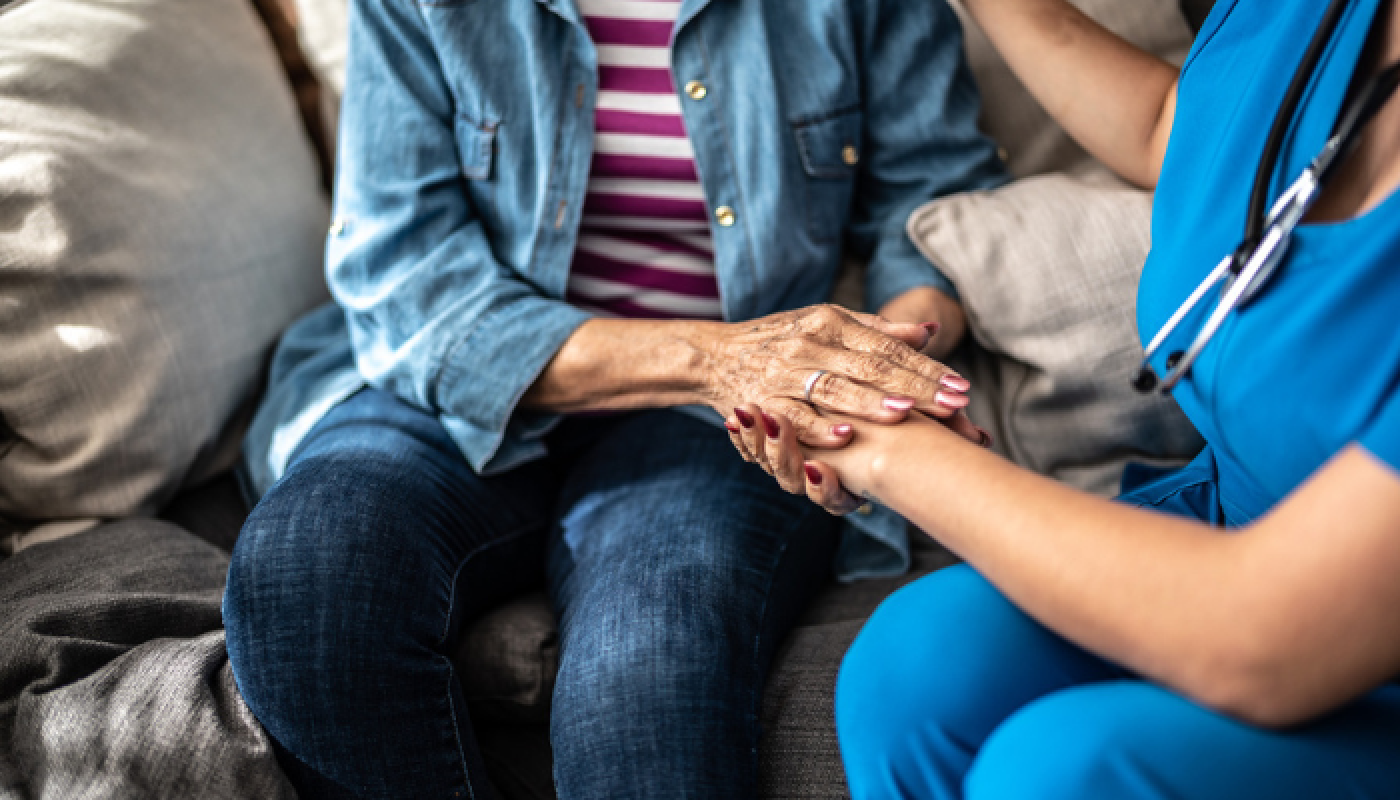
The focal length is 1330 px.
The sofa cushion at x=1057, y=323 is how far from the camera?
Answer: Maybe 38.4 inches.
